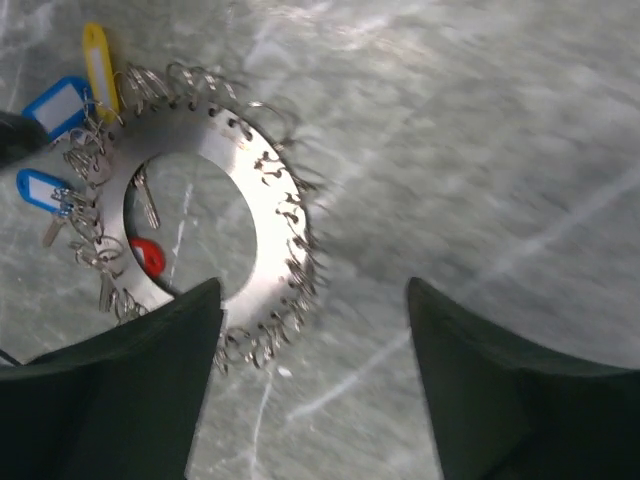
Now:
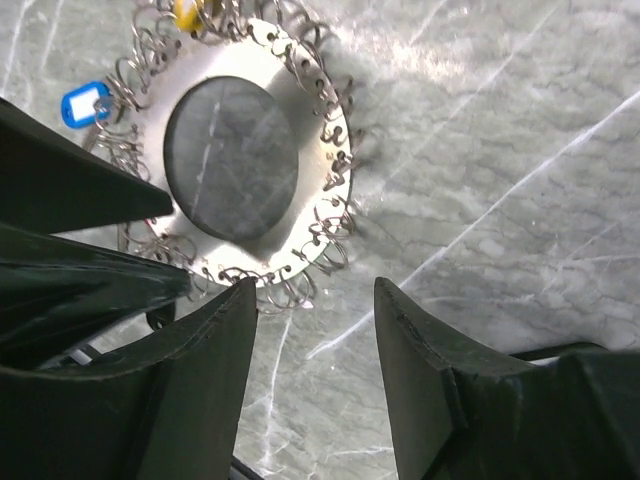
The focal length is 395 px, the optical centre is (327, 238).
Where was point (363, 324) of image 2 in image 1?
[339, 393]
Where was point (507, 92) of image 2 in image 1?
[468, 198]
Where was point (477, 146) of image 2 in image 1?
[441, 244]
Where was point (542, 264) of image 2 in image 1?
hidden
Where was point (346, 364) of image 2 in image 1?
[324, 426]
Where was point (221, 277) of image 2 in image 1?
hidden
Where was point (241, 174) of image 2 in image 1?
[216, 251]
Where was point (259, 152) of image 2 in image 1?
[233, 232]
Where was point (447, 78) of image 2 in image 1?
[413, 180]
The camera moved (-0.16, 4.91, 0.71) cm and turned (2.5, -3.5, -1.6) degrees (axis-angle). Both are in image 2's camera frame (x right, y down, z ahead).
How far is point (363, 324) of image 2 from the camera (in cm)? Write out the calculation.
Same point in image 1: (339, 393)
Lens distortion: small
Without the rotation = (339, 393) rotated by (-2.5, 3.5, 1.6) degrees = (359, 414)
Disparity in y = 414 - 324 = 90 px
Pixels from centre = 414 - 238 = 176 px
Depth = (focal length * move down - pixels from centre * move ahead) / disparity = (395 * 4.91 - 176 * 0.71) / 90 = (1939.45 - 124.96) / 90 = 1814.49 / 90 = 20.2 cm
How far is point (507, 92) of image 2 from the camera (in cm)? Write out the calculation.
Same point in image 1: (468, 198)
Lens distortion: small
Without the rotation = (468, 198) rotated by (-2.5, 3.5, 1.6) degrees = (496, 219)
Disparity in y = 219 - 92 = 127 px
Pixels from centre = 219 - 238 = -19 px
Depth = (focal length * move down - pixels from centre * move ahead) / disparity = (395 * 4.91 - (-19) * 0.71) / 127 = (1939.45 - (-13.49)) / 127 = 1952.94 / 127 = 15.4 cm
